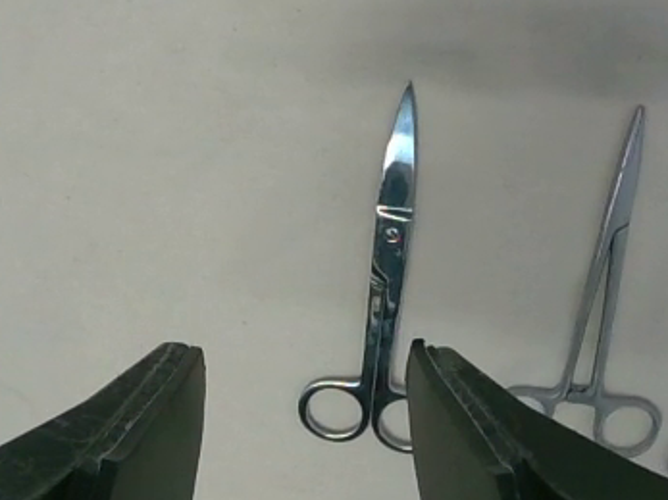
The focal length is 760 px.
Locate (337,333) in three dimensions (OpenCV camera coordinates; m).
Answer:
(0.001, 0.028, 0.258)

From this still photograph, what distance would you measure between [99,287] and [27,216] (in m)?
0.033

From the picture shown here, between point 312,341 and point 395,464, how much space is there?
6.3 centimetres

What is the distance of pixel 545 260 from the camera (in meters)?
0.239

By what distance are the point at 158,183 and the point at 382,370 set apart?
3.90 inches

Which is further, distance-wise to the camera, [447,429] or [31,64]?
[31,64]

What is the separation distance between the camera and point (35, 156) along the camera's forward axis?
23.4 cm

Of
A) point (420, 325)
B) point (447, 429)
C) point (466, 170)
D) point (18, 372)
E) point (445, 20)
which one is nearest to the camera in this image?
point (447, 429)

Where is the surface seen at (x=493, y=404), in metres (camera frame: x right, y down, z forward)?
(0.022, 0.021, 0.104)

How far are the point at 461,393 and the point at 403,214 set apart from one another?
128 millimetres

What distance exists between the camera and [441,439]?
0.113 metres

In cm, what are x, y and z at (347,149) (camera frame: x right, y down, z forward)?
(0.4, -3.0, 22.5)

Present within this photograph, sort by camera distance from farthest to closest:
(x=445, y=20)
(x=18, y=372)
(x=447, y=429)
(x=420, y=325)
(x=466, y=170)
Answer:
(x=18, y=372)
(x=420, y=325)
(x=466, y=170)
(x=445, y=20)
(x=447, y=429)

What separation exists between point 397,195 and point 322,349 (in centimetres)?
6.3

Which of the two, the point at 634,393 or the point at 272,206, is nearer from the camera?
the point at 272,206

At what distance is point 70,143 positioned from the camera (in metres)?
0.231

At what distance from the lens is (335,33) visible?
8.23 inches

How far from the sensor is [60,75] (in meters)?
0.221

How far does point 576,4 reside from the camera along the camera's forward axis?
0.201m

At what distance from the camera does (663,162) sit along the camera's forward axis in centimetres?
22.0

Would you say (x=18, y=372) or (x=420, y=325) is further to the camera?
(x=18, y=372)

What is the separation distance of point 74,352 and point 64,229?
51 millimetres

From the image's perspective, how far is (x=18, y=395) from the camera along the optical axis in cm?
28.3
